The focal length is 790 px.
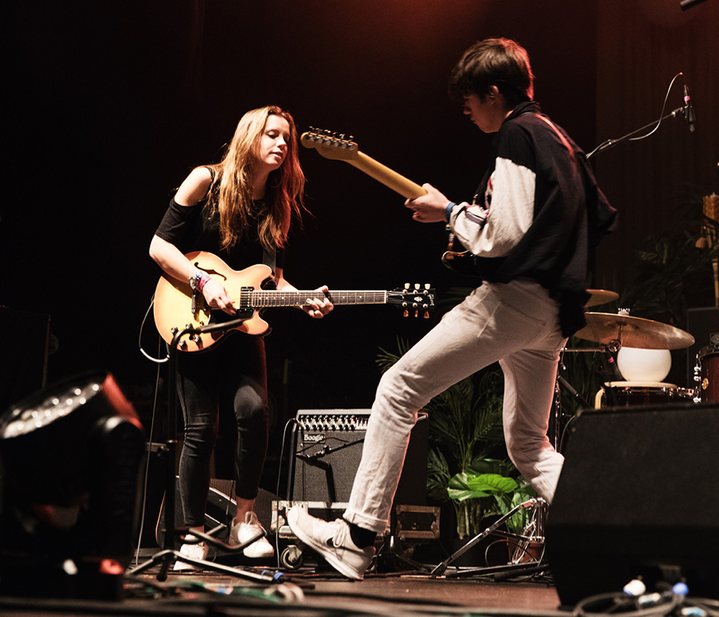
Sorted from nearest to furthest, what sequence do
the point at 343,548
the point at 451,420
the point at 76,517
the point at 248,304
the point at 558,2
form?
the point at 76,517 < the point at 343,548 < the point at 248,304 < the point at 451,420 < the point at 558,2

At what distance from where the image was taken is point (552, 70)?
7.07 m

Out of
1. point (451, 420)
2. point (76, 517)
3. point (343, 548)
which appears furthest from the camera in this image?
point (451, 420)

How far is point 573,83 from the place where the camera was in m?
7.23

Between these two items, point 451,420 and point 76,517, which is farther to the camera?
point 451,420

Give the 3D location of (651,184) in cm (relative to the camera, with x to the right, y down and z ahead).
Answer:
(272, -116, 739)

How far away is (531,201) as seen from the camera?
252cm

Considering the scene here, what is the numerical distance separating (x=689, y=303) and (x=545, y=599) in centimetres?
492

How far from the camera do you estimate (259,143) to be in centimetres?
370

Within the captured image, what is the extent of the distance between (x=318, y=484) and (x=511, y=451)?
131cm

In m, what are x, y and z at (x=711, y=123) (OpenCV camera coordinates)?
(3.23, -1.70, 7.30)

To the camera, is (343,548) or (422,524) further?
(422,524)

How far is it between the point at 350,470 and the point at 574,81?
4881 millimetres

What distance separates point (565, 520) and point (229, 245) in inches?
86.0

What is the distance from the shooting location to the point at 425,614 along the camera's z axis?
1.51m

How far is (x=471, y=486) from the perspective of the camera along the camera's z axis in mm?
5148

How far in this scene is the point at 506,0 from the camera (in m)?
6.75

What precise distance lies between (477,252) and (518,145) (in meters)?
0.37

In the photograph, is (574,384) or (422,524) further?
(574,384)

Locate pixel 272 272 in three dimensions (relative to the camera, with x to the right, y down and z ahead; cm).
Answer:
(-41, -17, 374)

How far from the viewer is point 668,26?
755 centimetres

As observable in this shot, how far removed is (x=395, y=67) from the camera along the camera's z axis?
638cm

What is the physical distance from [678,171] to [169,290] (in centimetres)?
538
